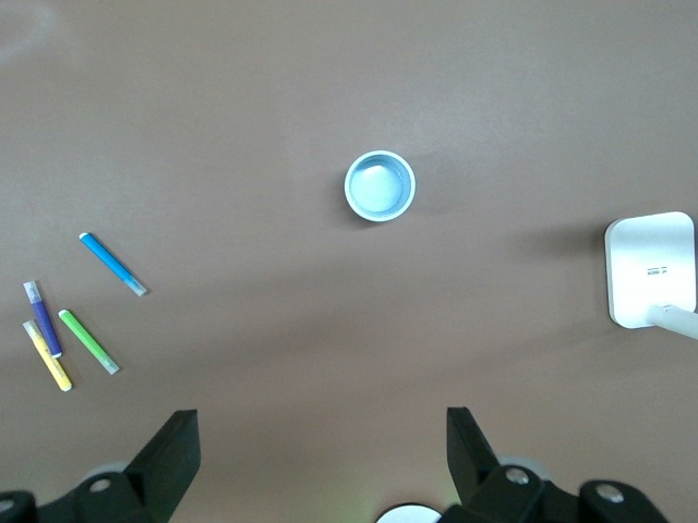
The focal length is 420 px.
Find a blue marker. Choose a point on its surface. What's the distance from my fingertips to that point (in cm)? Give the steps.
Where the fingertips would meet: at (323, 416), depth ≈ 16.4 cm
Blue marker: at (91, 242), depth ≈ 65.7 cm
Ahead = object depth - fingertip depth = 65.7 - 16.4 = 49.3 cm
Right of the fingertips ≈ -39.8 cm
Down from the fingertips ≈ -9.2 cm
Total distance = √(ahead² + right² + down²) = √(49.3² + (-39.8)² + (-9.2)²) = 64.0 cm
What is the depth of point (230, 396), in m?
0.704
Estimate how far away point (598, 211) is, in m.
0.625
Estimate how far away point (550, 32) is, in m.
0.587
